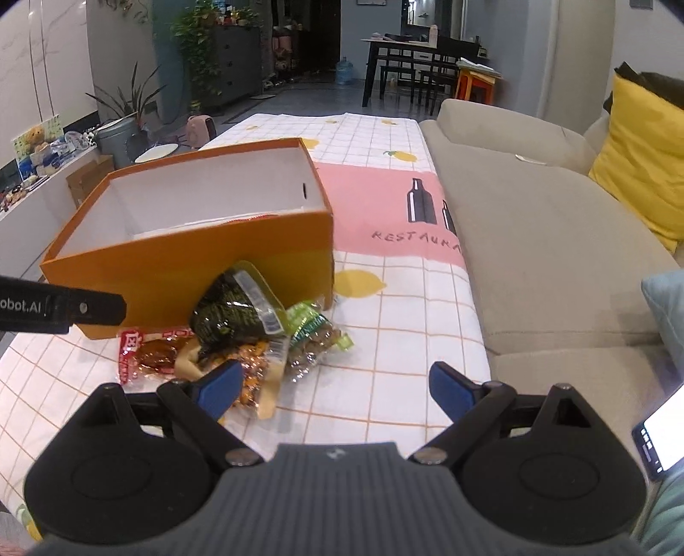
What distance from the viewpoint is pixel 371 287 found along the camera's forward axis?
0.353 m

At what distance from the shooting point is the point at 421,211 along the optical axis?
1.542 ft

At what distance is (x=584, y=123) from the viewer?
1.734 m

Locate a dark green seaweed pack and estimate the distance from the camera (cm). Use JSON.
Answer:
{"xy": [227, 312], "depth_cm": 25.7}

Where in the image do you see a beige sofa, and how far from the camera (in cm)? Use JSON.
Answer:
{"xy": [535, 239], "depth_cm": 44.4}

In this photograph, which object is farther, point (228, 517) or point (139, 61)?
point (139, 61)

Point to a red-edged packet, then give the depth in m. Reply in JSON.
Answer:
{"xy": [145, 354], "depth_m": 0.261}

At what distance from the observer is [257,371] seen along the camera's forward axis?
8.89 inches

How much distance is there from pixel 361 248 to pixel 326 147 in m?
0.397

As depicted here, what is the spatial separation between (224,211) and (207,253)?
220mm

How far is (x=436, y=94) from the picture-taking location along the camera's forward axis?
3096 mm

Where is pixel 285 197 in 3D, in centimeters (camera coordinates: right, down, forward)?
(-7.6, -13.3, 45.0)

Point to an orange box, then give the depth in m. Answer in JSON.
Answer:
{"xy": [180, 265], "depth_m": 0.248}

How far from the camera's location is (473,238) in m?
0.444

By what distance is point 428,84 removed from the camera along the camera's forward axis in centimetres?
303.5

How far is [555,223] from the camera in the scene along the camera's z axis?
481mm

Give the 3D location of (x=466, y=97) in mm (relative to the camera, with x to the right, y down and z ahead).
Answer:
(1037, -1541, 2098)

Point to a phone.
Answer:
(661,431)

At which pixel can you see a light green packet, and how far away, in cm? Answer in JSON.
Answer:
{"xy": [307, 325], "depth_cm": 26.5}

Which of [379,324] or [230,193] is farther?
[230,193]

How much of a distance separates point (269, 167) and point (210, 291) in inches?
8.73

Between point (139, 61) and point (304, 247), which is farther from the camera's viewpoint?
point (139, 61)
